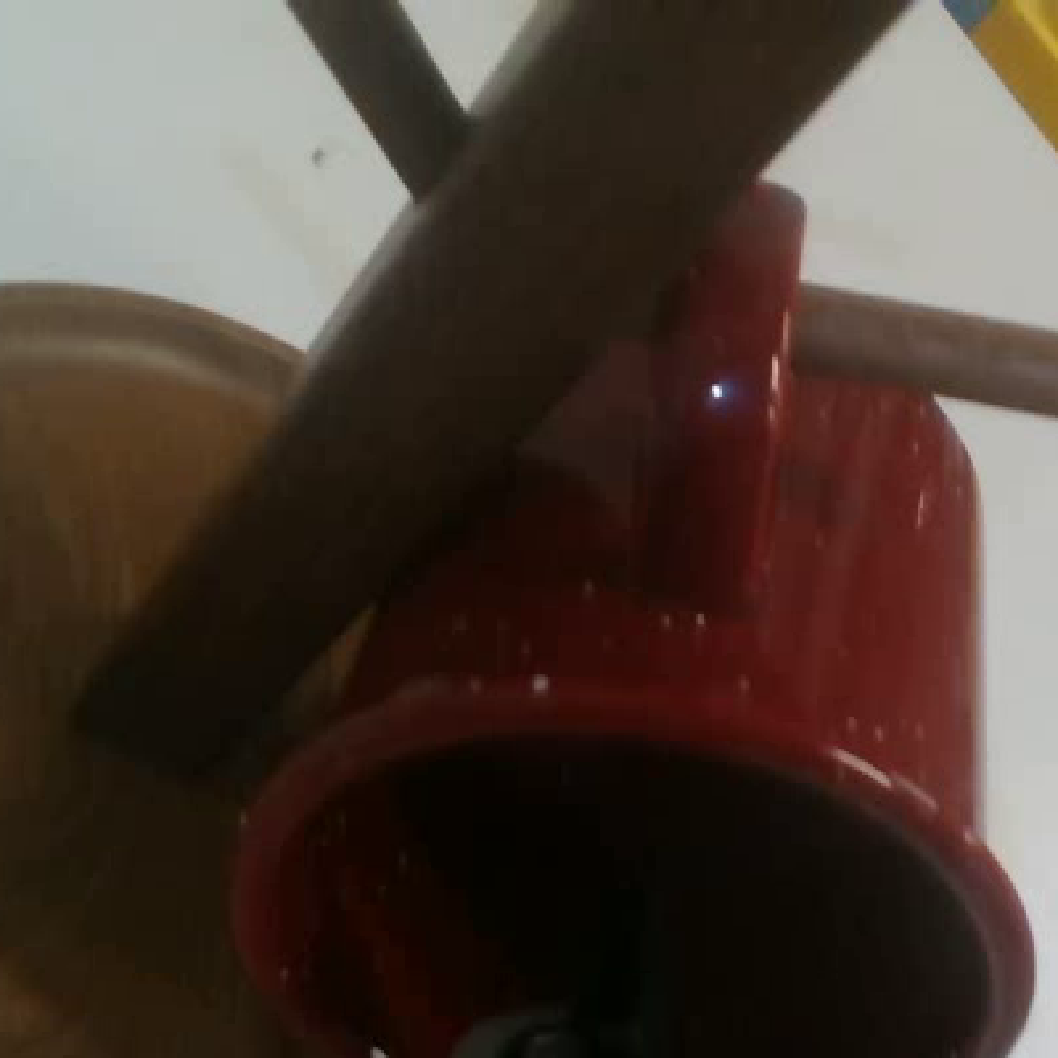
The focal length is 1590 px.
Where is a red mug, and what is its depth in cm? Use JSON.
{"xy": [659, 728], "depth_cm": 17.0}
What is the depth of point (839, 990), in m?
0.225
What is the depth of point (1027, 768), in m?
0.396
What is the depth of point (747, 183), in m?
0.162
